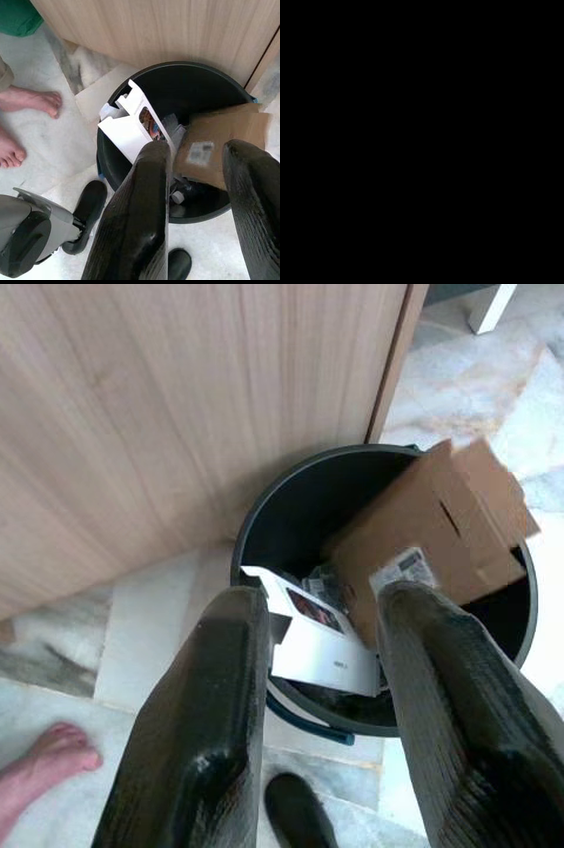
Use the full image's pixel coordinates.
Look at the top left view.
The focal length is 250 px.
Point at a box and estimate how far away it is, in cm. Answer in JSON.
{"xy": [218, 141], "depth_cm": 49.6}
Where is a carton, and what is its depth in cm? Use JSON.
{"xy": [128, 123], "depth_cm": 48.1}
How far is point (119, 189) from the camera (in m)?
0.069
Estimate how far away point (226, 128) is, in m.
0.485
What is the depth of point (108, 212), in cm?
6.6
